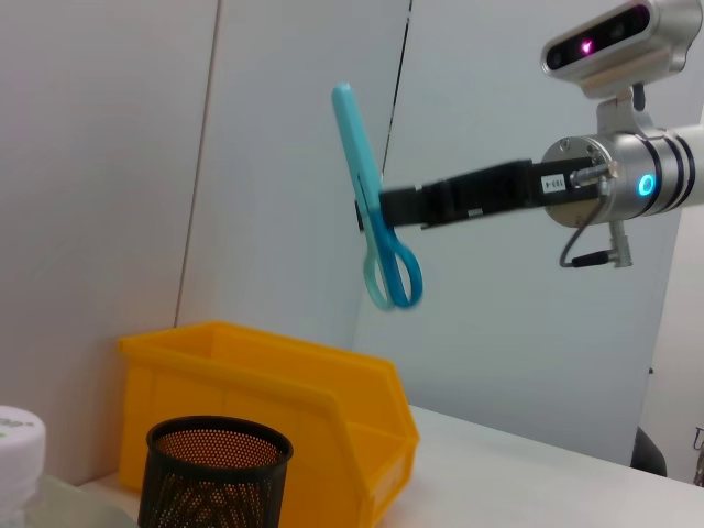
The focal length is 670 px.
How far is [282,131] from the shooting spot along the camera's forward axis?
69.0cm

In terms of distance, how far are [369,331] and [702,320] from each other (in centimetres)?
167.1

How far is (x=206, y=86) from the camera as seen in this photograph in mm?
572

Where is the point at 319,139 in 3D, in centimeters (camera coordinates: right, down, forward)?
(-2.9, -14.5, 76.2)

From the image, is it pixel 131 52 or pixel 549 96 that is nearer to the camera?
pixel 131 52

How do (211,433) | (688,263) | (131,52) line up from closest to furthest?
(211,433) → (131,52) → (688,263)

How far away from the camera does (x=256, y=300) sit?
28.05 inches

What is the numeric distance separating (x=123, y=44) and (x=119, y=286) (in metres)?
0.180

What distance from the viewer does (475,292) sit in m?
0.909

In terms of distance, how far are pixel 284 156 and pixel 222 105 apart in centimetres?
12.2

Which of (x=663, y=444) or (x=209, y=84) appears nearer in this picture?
(x=209, y=84)

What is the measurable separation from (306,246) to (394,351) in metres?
0.246

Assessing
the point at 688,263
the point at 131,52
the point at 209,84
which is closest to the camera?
the point at 131,52

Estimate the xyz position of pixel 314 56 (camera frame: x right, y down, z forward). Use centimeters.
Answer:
(-3.3, -22.4, 71.7)

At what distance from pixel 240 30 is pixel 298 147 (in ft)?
0.517

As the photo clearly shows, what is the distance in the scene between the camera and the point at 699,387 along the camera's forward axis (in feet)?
7.224

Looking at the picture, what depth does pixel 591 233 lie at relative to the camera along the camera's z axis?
0.862m

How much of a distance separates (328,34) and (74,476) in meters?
0.506

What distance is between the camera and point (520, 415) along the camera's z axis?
90.2cm

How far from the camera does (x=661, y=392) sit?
2243mm

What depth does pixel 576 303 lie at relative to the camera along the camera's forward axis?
34.38 inches

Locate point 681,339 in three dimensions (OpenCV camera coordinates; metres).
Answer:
(1.104, 0.239, 2.219)
